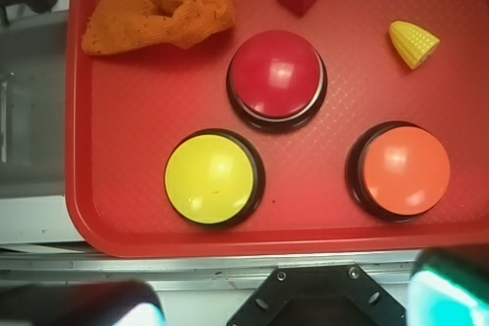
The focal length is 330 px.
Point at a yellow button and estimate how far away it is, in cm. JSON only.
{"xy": [213, 179], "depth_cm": 24.6}
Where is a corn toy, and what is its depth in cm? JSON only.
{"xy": [414, 43], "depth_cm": 26.3}
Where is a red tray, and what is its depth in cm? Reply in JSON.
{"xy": [120, 219], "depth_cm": 27.8}
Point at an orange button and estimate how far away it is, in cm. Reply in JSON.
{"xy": [404, 168], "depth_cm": 25.1}
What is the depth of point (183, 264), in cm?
27.6
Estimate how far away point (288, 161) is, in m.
0.284
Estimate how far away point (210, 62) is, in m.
0.286
